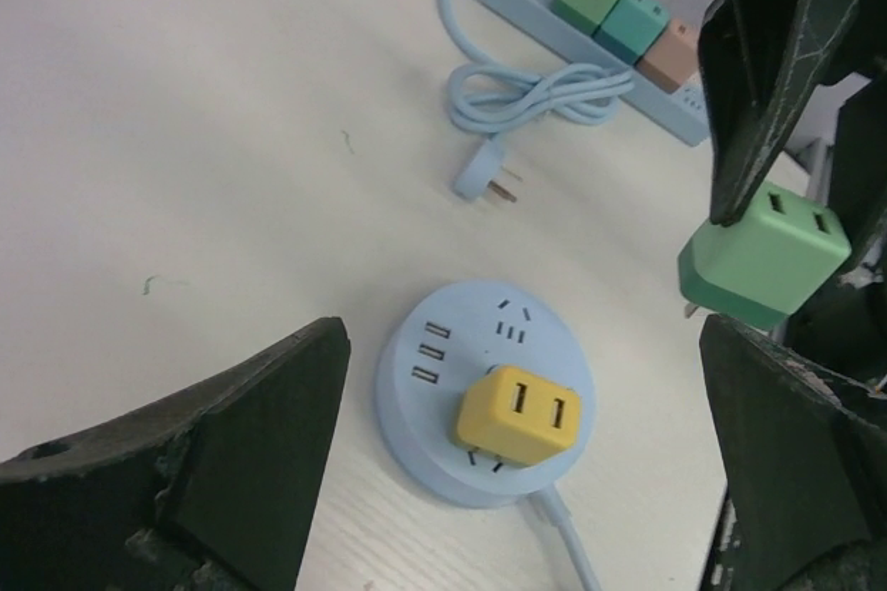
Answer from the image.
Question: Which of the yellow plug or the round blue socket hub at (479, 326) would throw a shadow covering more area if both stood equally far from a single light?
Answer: The round blue socket hub.

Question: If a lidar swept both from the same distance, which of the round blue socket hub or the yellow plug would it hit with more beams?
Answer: The round blue socket hub.

